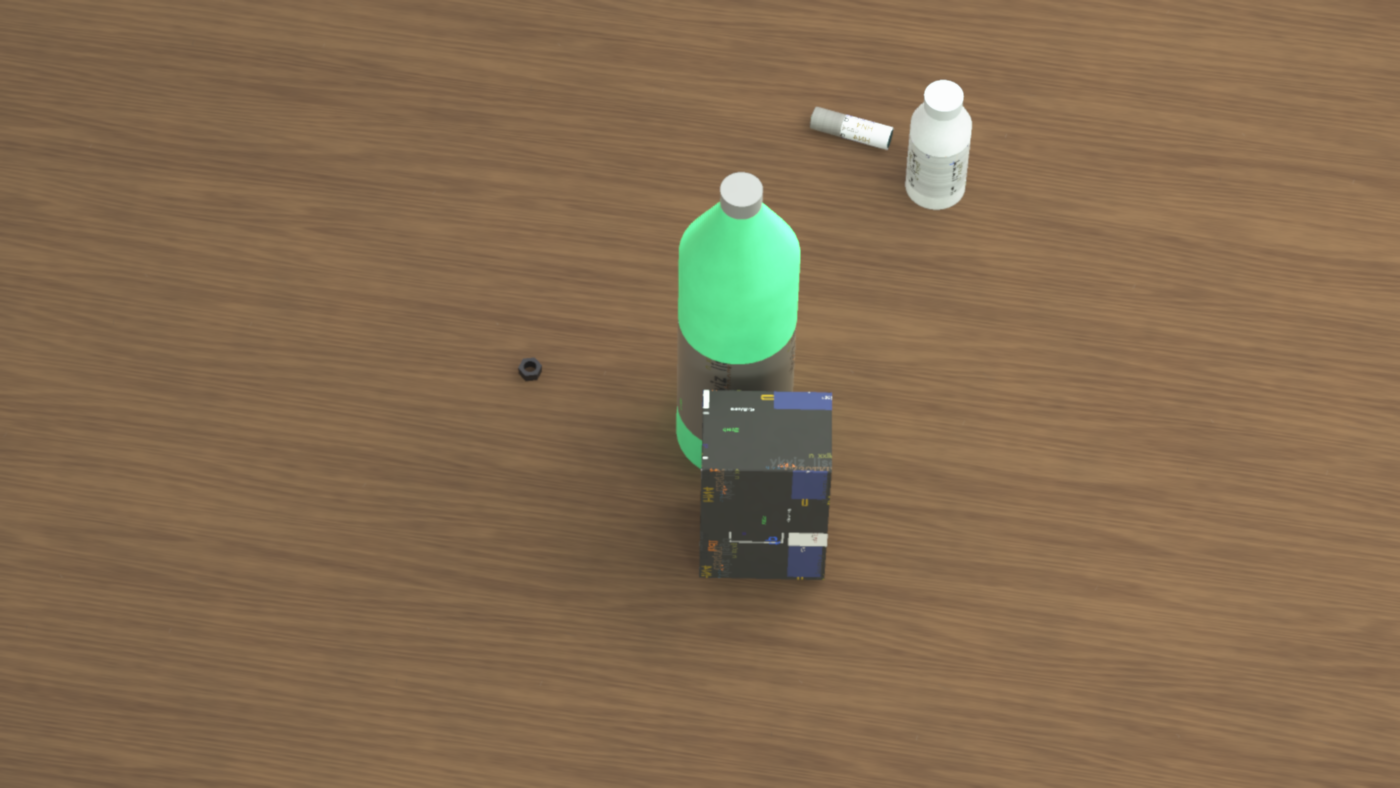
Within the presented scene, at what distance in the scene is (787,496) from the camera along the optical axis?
311.9cm

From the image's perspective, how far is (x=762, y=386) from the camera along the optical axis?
3170 millimetres

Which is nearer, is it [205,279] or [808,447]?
[808,447]

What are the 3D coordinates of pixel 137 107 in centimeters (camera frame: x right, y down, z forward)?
(-45.4, -23.1, 345.7)

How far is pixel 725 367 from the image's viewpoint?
3.14m

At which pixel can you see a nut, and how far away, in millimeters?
(527, 364), 3317 millimeters

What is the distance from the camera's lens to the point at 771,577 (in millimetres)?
3214

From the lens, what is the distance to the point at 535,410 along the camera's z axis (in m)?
3.30

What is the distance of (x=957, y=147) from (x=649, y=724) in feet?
1.76

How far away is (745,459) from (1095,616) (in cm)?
30.8

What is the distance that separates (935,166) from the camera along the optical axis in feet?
11.03

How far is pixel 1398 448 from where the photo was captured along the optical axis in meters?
3.29

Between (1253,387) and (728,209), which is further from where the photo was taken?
(1253,387)

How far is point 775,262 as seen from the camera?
10.069ft

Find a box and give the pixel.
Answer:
(765, 484)

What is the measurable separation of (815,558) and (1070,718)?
22.3 cm

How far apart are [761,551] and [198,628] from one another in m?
0.42

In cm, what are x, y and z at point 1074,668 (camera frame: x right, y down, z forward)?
(27.8, 20.4, 317.7)
